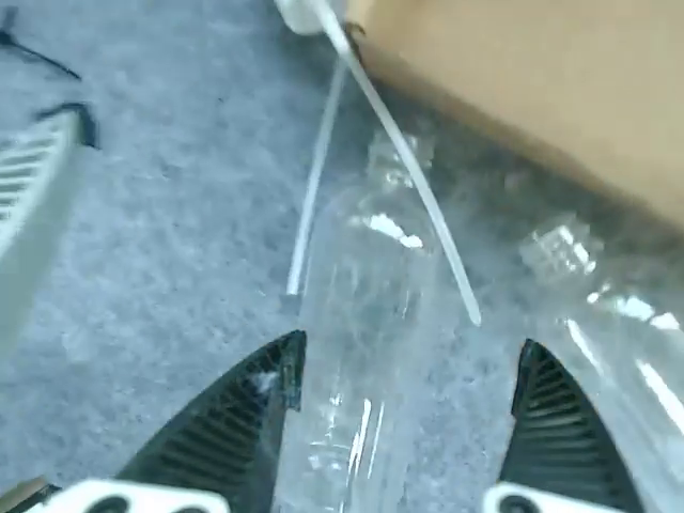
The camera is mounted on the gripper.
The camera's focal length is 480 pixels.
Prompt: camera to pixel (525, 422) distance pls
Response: Approximately 4 inches

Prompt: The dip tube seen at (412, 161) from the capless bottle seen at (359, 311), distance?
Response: Approximately 2 inches

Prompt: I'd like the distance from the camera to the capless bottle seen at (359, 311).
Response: Approximately 7 inches

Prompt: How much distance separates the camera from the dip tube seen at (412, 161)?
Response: Approximately 6 inches

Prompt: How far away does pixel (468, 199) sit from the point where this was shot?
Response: Approximately 6 inches

